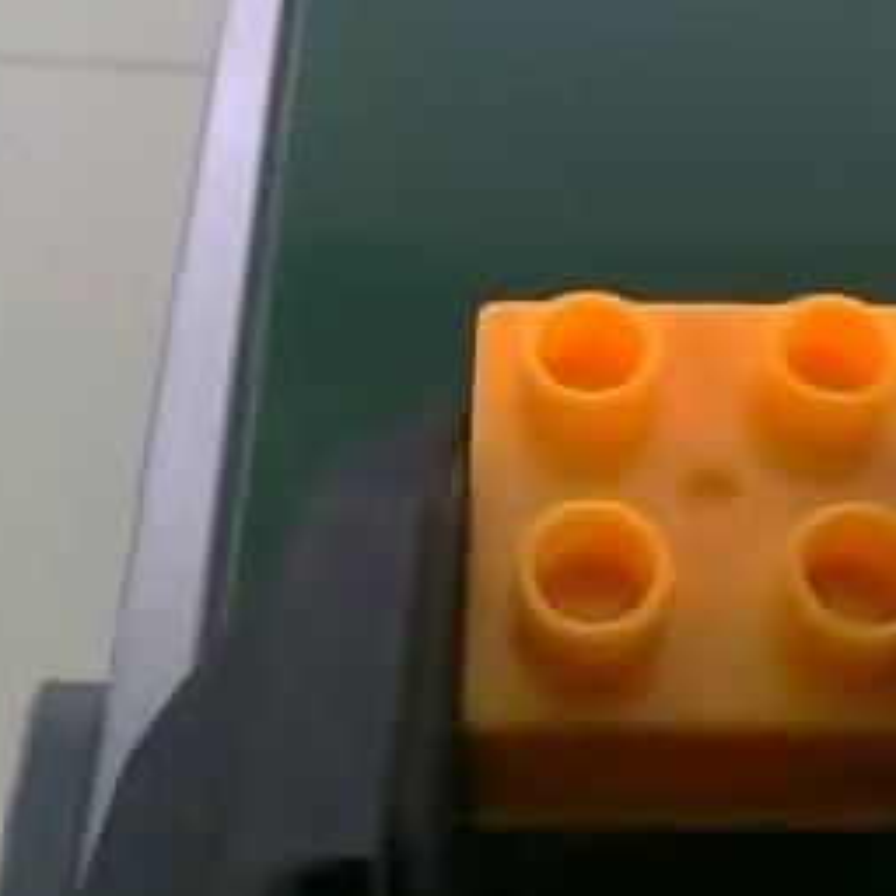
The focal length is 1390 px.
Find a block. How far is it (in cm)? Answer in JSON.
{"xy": [719, 554], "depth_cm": 8.5}
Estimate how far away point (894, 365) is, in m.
0.089
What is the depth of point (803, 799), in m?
0.086
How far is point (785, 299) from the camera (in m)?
0.126
